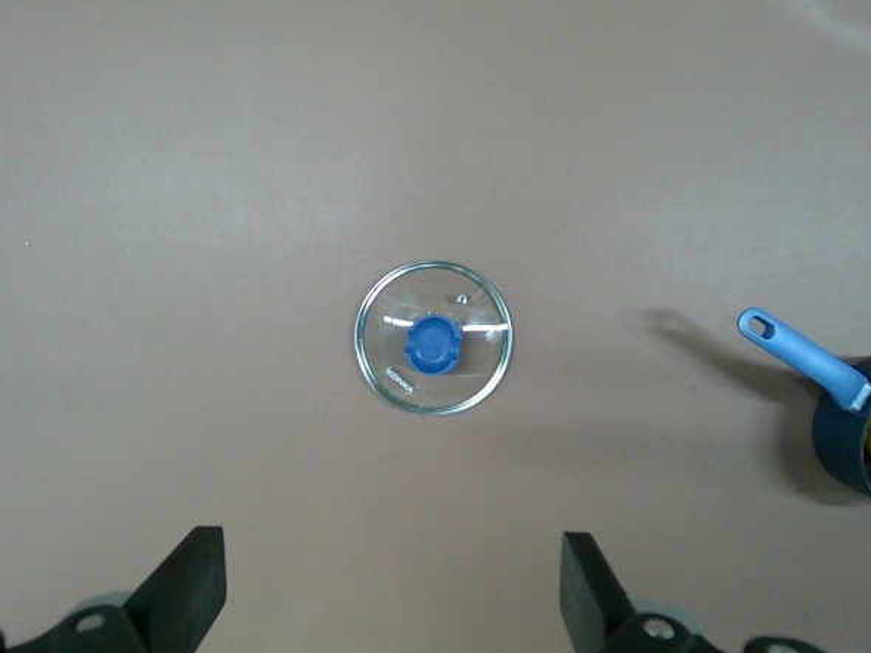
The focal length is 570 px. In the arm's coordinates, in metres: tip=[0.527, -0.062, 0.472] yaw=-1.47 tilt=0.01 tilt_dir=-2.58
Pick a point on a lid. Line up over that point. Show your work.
Lid: pixel (433, 340)
Where the gripper would land: (419, 369)
Error right in the picture ≈ 0.015 m
Error up in the picture ≈ 0.031 m
Picture right, in the arm's axes = (cos(yaw), sin(yaw)) = (cos(-1.47), sin(-1.47)) = (0.101, -0.995)
Picture up, in the arm's axes = (-sin(yaw), cos(yaw)) = (0.995, 0.101)
Move = error right · picture right + error up · picture up = 0.015 · (0.101, -0.995) + 0.031 · (0.995, 0.101) = (0.032, -0.012) m
New position = tip + move = (0.527, -0.062) + (0.032, -0.012) = (0.559, -0.074) m
Distance to move = √(0.032² + (-0.012)²) = 0.034 m
Lined up to begin with (within 0.02 m)? 0.034 ≥ 0.02, so no
